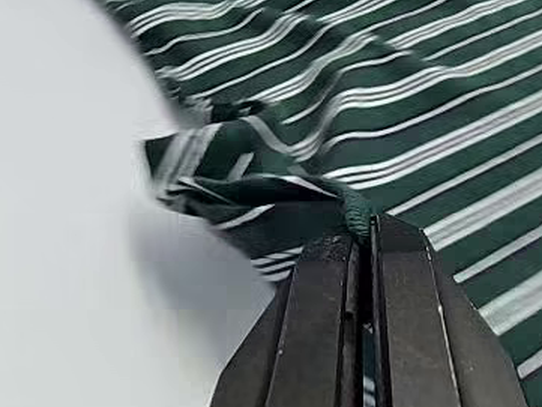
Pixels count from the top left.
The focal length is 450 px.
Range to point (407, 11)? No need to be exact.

10 in.

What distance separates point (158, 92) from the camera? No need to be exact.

9 in.

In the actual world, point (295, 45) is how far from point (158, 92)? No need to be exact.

3 in.

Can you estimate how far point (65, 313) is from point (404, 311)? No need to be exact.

6 in.

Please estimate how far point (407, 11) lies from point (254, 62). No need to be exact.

4 in.

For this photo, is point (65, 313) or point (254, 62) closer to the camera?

Point (65, 313).

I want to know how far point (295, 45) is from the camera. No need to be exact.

9 in.

